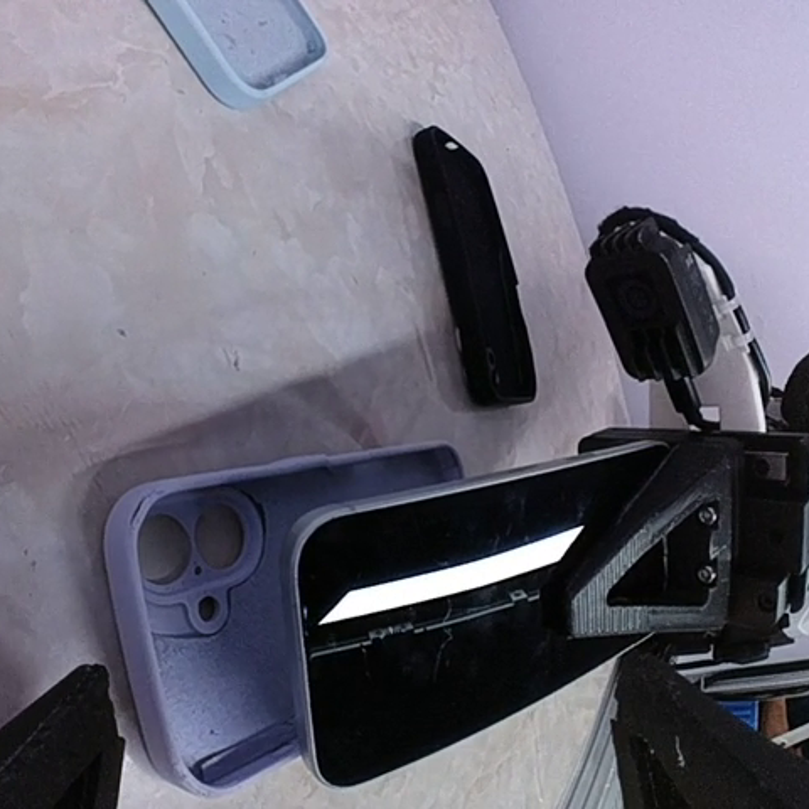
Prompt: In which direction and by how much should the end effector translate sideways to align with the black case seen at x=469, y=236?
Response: 6.0 cm to the right, more or less.

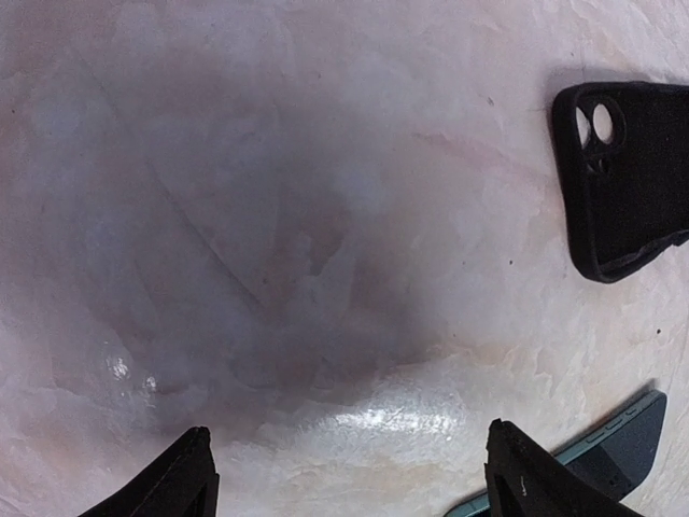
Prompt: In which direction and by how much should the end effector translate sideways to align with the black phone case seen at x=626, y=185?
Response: 11.6 cm to the right, more or less.

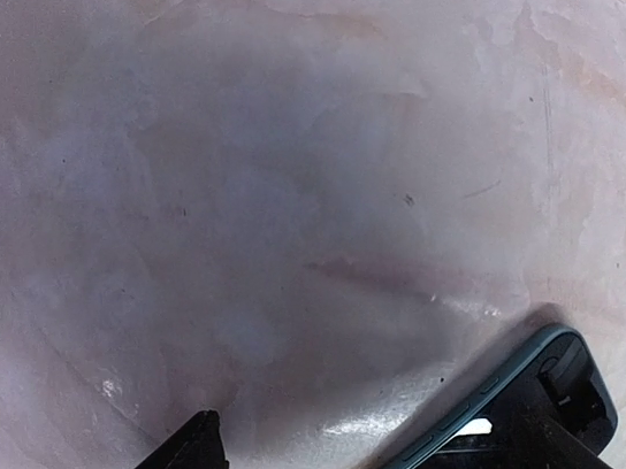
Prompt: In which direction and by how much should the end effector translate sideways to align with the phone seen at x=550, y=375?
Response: 6.0 cm to the right, more or less.

